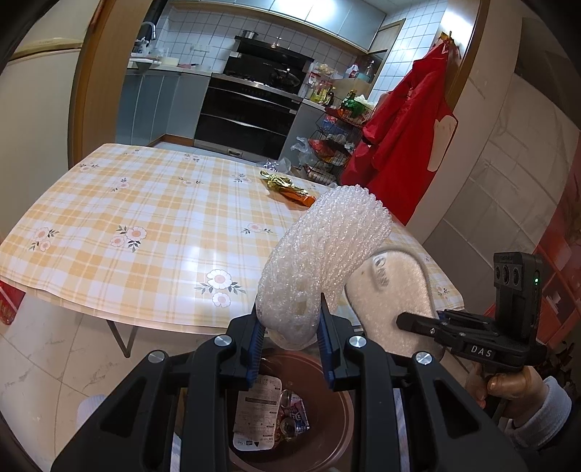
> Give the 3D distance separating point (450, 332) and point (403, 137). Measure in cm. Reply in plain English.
The distance from point (450, 332) to point (403, 137) is 87.4 centimetres.
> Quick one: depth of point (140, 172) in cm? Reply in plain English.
The range from the camera to point (140, 172) is 46.6 centimetres.
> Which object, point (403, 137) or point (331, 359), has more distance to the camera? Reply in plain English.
In terms of distance to the camera, between point (403, 137) and point (331, 359) the larger belongs to point (403, 137).
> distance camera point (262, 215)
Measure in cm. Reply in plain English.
Measured from the camera, point (262, 215) is 51.1 centimetres away.
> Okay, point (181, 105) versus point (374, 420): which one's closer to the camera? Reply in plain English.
Checking point (181, 105) against point (374, 420), the one with less depth is point (374, 420).
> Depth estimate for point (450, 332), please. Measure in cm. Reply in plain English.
As far as I can tell, point (450, 332) is 14.7 centimetres from the camera.
